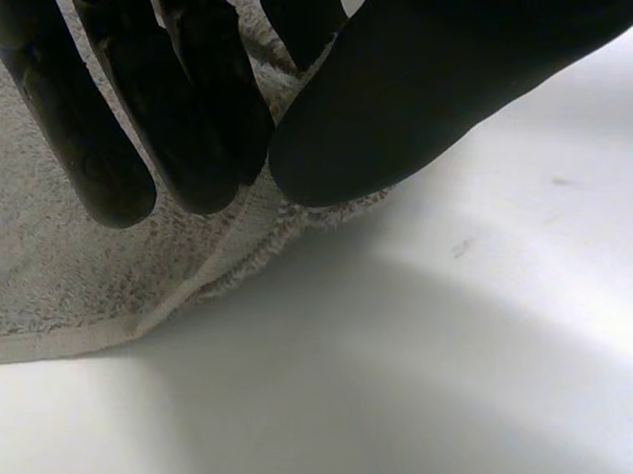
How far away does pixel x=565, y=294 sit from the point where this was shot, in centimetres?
15 centimetres
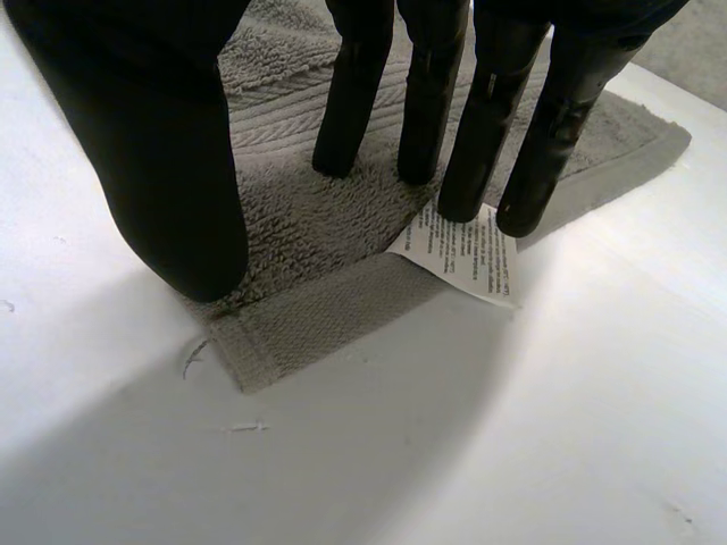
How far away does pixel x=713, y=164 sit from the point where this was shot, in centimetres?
33 centimetres
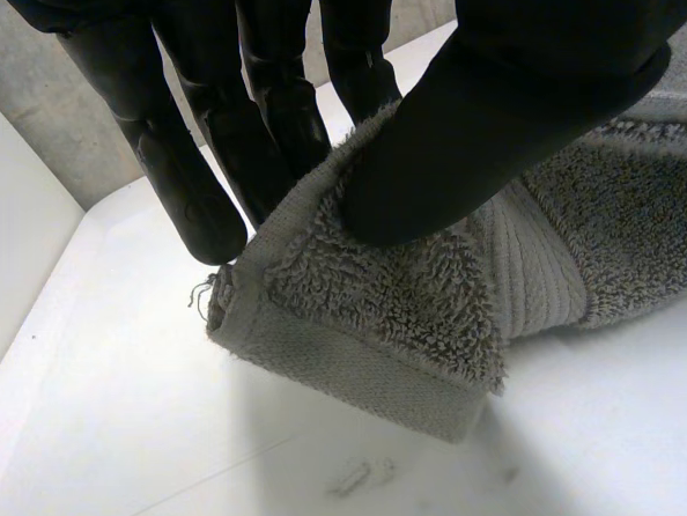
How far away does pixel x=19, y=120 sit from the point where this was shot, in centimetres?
58 centimetres
